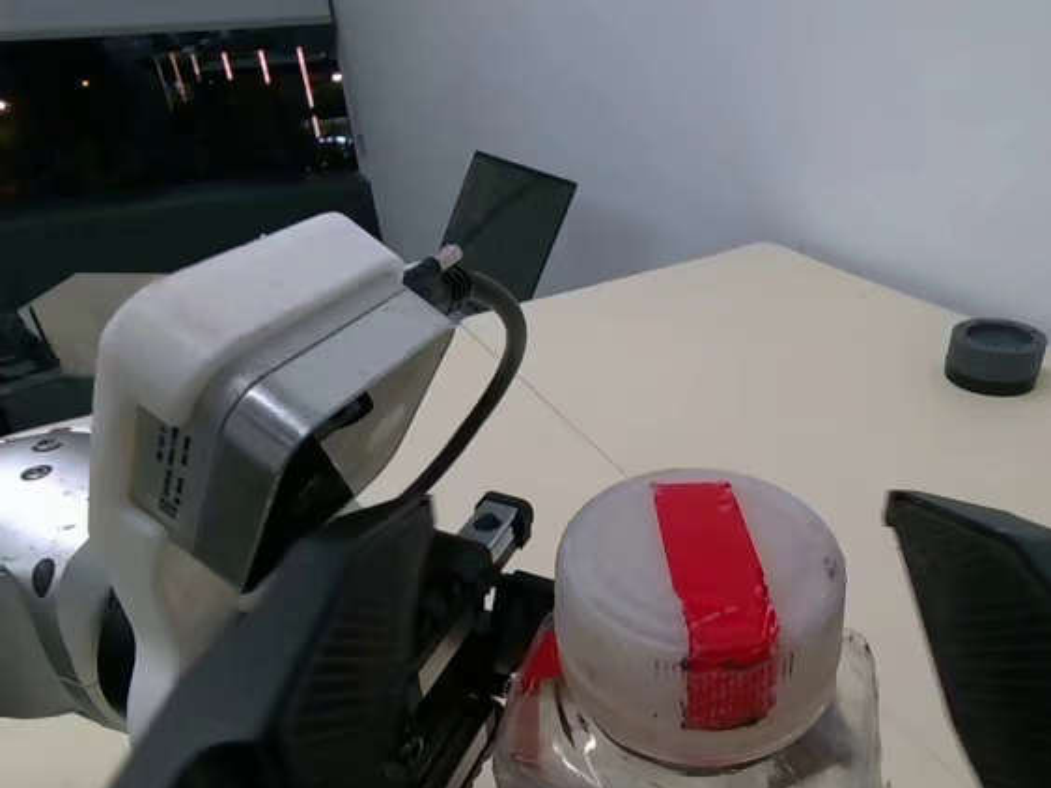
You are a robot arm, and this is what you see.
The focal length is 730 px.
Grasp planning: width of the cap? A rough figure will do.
3 centimeters

